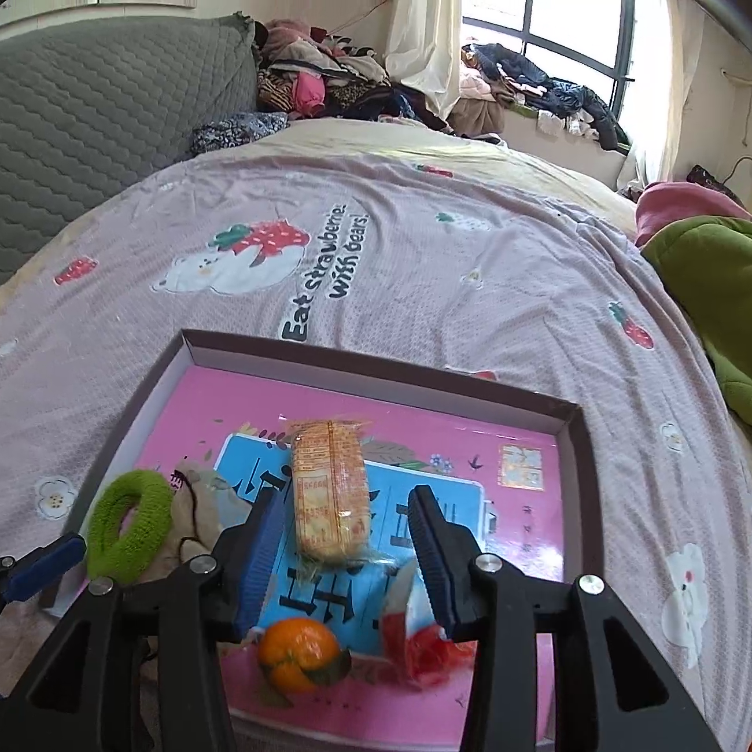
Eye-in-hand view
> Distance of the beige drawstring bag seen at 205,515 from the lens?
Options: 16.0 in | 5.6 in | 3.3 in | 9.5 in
5.6 in
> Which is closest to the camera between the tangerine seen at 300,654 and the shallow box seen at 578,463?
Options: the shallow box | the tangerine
the tangerine
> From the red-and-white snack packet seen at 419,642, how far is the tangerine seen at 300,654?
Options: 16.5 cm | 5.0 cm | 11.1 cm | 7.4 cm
5.0 cm
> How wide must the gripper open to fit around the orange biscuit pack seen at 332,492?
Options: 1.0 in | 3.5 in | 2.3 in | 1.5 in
1.5 in
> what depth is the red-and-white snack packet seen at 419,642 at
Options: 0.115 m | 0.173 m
0.115 m
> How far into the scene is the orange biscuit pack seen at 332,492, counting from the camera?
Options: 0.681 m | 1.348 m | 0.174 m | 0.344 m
0.174 m
